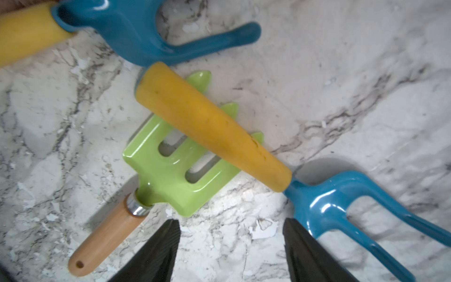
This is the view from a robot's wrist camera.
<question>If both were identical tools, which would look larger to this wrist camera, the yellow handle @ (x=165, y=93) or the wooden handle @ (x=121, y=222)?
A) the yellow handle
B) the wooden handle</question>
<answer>A)</answer>
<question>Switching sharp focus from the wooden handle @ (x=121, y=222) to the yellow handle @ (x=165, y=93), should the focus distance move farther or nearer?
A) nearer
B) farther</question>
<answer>A)</answer>
